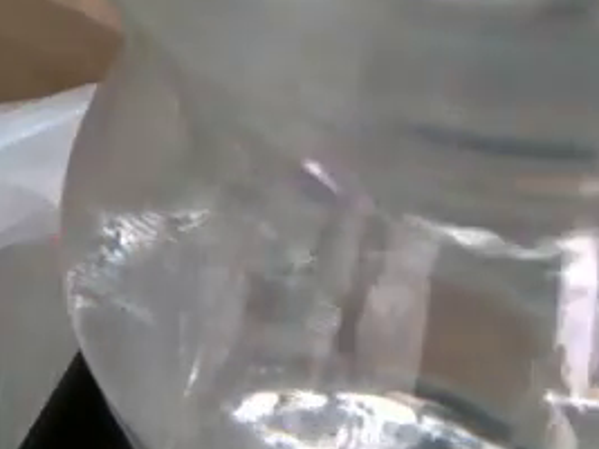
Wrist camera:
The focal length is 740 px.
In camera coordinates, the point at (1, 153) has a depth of 36.6 cm.
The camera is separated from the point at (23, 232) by 38.9 cm.
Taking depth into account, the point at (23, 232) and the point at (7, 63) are 17.4 cm apart.
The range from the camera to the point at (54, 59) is 51.5 cm.
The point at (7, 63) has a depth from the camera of 51.0 cm.
